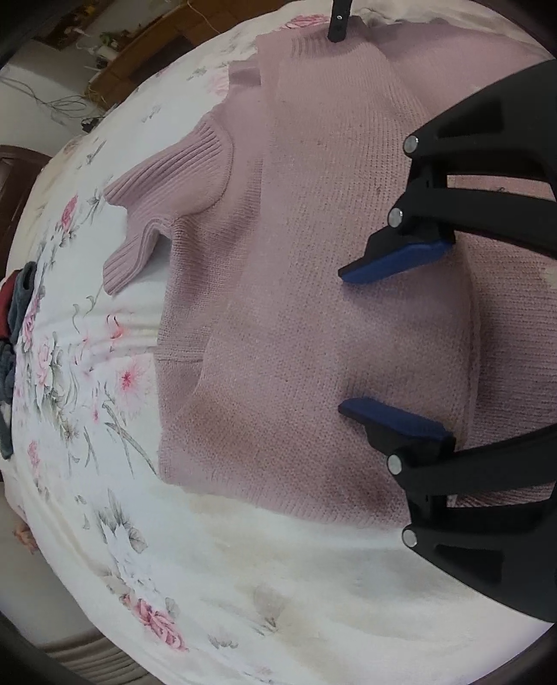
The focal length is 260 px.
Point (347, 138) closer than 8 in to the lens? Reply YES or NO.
YES.
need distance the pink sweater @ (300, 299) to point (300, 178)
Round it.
3 in.
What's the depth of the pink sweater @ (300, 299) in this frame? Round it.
5 in.
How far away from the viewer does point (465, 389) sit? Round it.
3 in.
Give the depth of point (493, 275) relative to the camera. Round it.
3 in.
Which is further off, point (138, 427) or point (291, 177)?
Point (138, 427).
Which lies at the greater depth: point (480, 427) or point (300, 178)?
Point (300, 178).
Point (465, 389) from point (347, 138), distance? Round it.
6 in.
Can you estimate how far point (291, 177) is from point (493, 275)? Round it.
5 in.
